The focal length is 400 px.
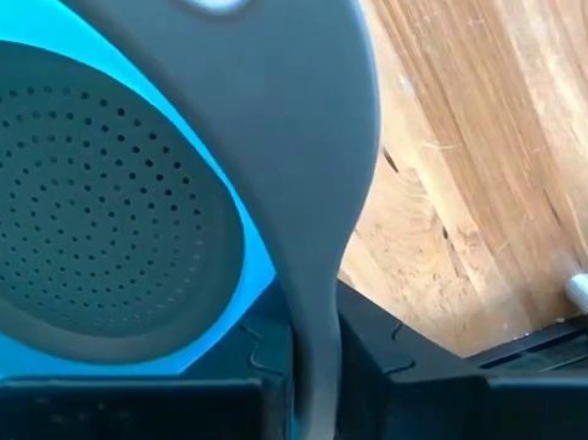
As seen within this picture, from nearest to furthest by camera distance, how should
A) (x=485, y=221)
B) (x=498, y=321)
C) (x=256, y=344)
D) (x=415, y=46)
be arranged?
(x=256, y=344) → (x=415, y=46) → (x=485, y=221) → (x=498, y=321)

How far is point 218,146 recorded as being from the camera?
0.06 metres

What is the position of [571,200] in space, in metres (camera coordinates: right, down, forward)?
(0.101, -0.007, 0.151)

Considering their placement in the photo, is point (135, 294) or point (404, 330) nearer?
point (404, 330)

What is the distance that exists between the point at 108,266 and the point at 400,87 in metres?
0.12

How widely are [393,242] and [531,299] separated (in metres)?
0.07

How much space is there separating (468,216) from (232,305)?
94 millimetres

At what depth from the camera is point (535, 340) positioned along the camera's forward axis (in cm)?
17.6

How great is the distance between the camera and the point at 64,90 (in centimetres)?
12.4

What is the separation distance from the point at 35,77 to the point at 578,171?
0.611 ft

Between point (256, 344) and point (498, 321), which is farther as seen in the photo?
point (498, 321)

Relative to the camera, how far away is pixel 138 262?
0.492 ft

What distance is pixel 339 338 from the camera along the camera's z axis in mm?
78

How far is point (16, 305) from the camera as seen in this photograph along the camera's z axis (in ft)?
0.52

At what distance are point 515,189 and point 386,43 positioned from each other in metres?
0.07

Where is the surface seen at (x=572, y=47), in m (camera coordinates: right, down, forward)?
(0.086, -0.054, 0.128)

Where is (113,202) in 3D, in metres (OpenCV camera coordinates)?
(-0.065, -0.006, 0.140)

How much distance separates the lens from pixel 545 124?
5.46 inches

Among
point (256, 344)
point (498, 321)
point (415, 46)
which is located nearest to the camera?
point (256, 344)

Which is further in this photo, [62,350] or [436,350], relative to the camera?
[62,350]

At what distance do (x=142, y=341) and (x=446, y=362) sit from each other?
0.442ft

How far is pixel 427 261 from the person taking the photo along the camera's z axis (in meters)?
0.16

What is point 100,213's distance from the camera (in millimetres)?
142
